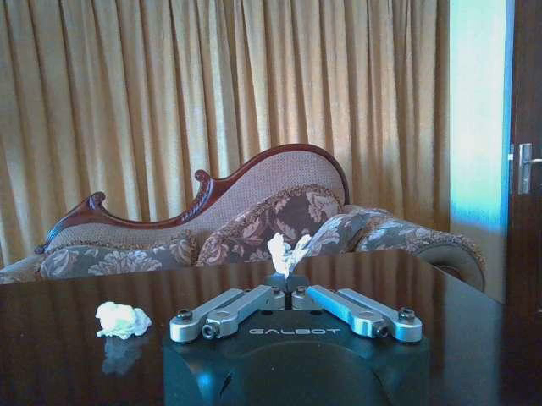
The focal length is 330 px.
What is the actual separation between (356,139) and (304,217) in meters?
1.100

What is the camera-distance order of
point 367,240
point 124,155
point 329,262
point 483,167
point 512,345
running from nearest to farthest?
point 512,345 → point 329,262 → point 367,240 → point 483,167 → point 124,155

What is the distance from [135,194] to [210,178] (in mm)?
759

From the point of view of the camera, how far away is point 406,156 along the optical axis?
2.462m

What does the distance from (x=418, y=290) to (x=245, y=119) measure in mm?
2017

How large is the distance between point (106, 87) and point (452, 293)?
2.359 metres

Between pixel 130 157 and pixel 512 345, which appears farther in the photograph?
pixel 130 157

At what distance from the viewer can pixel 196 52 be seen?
2.205m

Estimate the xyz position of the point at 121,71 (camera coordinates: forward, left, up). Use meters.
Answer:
(2.181, 0.969, 0.887)

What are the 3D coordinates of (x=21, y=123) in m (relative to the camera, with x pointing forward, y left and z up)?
(2.161, 1.621, 0.535)

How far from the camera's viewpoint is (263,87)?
2.302 meters

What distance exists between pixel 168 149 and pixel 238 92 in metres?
0.622

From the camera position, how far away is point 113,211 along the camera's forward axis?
228.9 cm

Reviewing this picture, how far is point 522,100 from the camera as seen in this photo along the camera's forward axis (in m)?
1.522

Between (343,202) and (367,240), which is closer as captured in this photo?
(367,240)

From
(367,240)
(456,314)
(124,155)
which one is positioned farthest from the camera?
(124,155)

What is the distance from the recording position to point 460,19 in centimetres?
187.9

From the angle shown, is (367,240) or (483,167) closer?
(367,240)

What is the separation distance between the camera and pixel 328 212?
1.587 metres

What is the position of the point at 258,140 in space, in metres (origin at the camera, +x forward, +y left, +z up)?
(2.363, 0.064, 0.457)

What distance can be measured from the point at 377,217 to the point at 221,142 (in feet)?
4.148

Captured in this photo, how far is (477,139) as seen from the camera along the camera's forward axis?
1816 mm

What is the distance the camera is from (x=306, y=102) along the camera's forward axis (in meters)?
2.365
